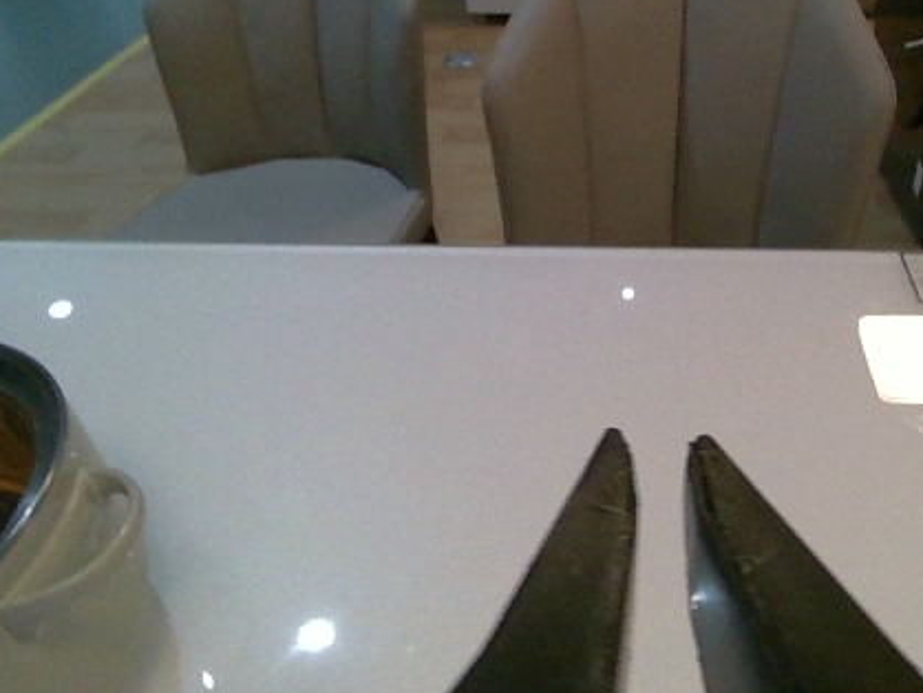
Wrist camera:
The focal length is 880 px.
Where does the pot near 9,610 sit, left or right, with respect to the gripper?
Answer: left
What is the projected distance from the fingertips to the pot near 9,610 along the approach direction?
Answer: 15.1 cm
